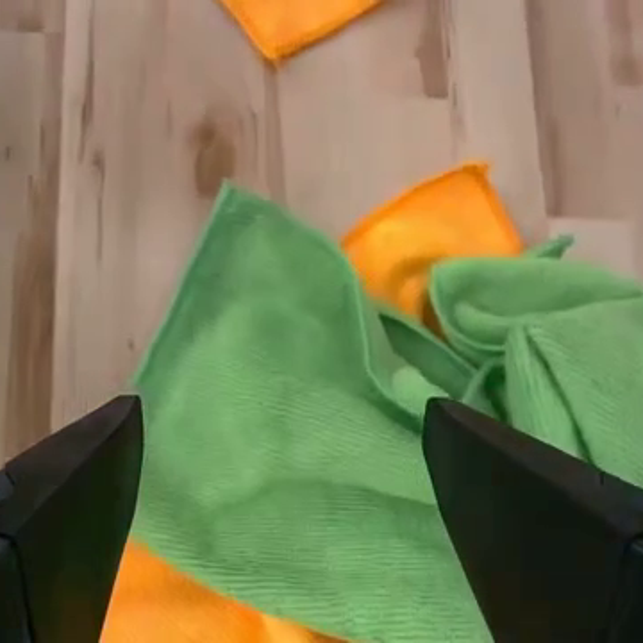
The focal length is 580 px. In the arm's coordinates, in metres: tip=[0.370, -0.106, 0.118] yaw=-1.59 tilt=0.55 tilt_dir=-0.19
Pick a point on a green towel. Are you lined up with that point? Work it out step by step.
Green towel: at (288, 429)
Spot straight below the gripper: (235, 434)
Error right in the image ≈ 0.020 m
Error up in the image ≈ 0.002 m
Image right, in the arm's axes = (cos(yaw), sin(yaw)) = (cos(-1.59), sin(-1.59)) = (-0.019, -1.000)
Image up, in the arm's axes = (-sin(yaw), cos(yaw)) = (1.000, -0.019)
Move = error right · image right + error up · image up = 0.020 · (-0.019, -1.000) + 0.002 · (1.000, -0.019) = (0.002, -0.020) m
Goal = tip + move = (0.370, -0.106) + (0.002, -0.020) = (0.372, -0.126) m
Length of the move = √(0.002² + (-0.020)²) = 0.02010 m
Lined up (within 0.02 m)? 0.02010 ≥ 0.02, so no
